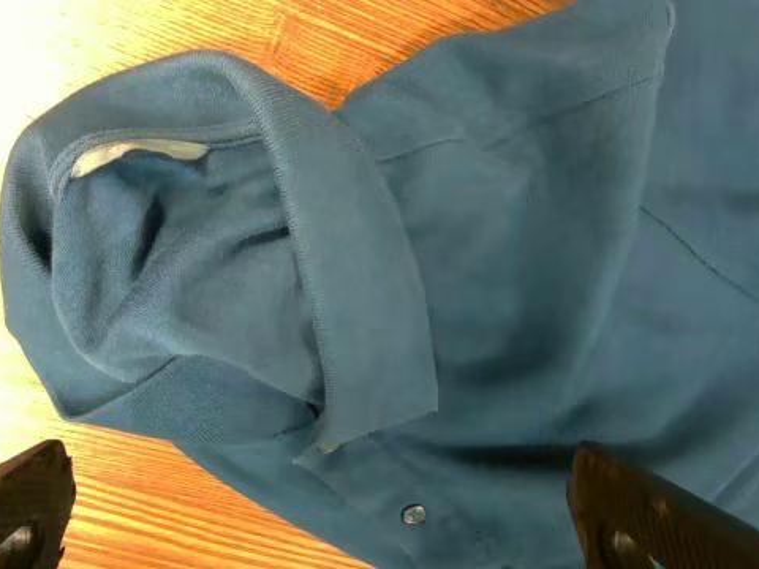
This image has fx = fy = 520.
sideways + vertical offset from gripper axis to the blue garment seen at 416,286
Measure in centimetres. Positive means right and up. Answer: [4.0, -2.5]
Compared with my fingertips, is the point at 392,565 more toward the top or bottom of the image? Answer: bottom
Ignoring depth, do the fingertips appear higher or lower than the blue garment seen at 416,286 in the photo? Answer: lower
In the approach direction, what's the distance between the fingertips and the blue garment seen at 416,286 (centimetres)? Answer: 12.6
